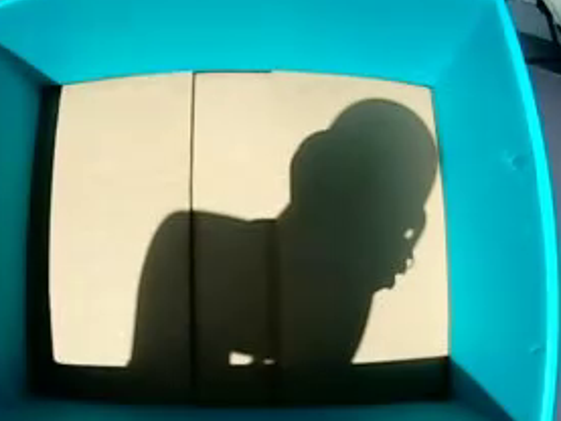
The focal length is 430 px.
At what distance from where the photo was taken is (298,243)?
13.23 inches

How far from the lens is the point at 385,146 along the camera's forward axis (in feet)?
1.18

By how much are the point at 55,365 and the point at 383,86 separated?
14.68 inches

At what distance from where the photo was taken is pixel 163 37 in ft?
0.99

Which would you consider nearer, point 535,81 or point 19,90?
point 19,90

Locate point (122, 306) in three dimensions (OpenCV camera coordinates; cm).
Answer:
(-12.5, 7.3, 31.6)

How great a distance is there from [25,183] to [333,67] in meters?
0.28

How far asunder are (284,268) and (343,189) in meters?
0.08

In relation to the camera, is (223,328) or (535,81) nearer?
(223,328)

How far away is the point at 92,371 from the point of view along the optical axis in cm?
30.4

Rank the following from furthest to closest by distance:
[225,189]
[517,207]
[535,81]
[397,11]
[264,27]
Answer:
[535,81] > [225,189] > [264,27] > [397,11] > [517,207]

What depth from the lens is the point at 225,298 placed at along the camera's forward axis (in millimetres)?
323

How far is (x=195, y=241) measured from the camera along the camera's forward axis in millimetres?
331

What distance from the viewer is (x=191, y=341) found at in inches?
12.39

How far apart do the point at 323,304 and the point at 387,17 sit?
0.736ft

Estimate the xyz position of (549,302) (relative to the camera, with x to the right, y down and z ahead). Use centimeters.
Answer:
(15.3, 4.4, 20.4)

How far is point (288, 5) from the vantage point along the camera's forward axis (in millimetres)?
274

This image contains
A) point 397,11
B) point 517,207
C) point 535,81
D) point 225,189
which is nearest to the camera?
point 517,207

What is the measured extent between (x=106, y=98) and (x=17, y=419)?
0.896ft

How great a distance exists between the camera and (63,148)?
339mm

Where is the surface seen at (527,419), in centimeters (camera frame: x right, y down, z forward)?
(15.1, 11.6, 20.3)

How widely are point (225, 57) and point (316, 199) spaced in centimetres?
14.0

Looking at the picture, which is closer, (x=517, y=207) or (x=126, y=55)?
(x=517, y=207)
